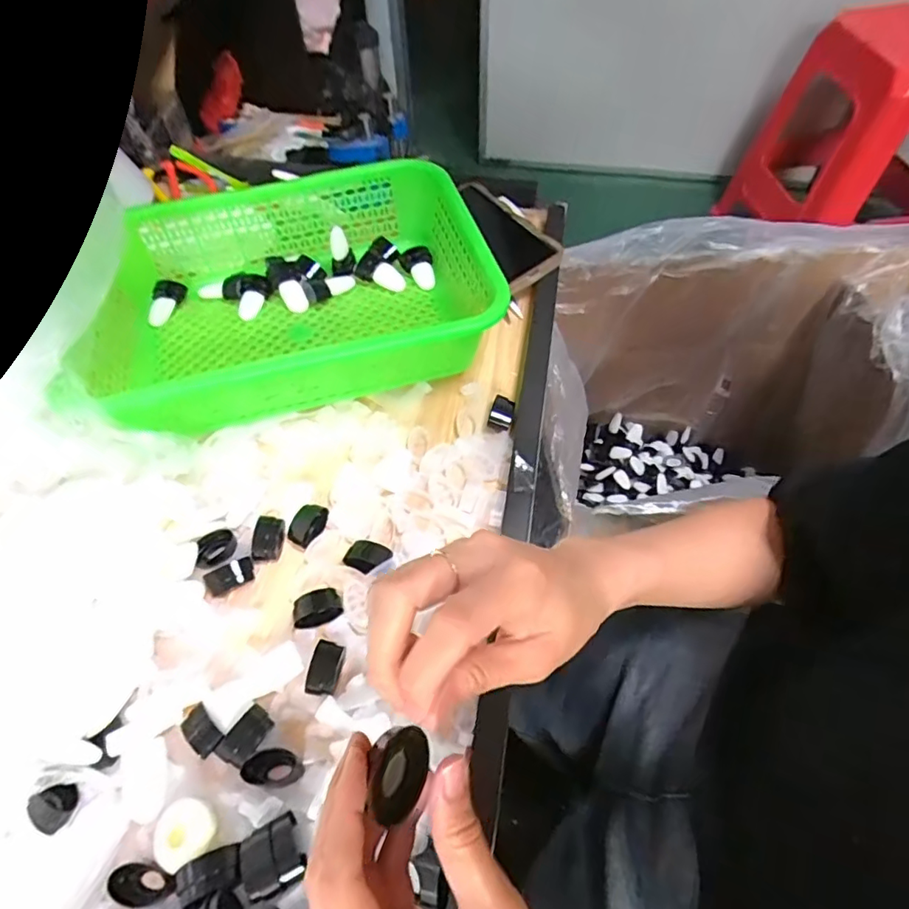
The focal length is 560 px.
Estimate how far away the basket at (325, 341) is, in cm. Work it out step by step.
Edge pixels: (54, 381), (510, 295)
Real span ≈ 41.8 cm
Apparent span = √((510 - 54)² + (381 - 295)²) = 464 px
Distance = focal length × real span / apparent span = 560 × 41.8 / 464 = 50.4 cm
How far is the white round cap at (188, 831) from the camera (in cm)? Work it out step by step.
Edge pixels: (176, 800), (175, 872)
Real span ≈ 4.1 cm
Apparent span = √((176 - 175)² + (872 - 800)²) = 72 px
Distance = focal length × real span / apparent span = 560 × 4.1 / 72 = 31.9 cm
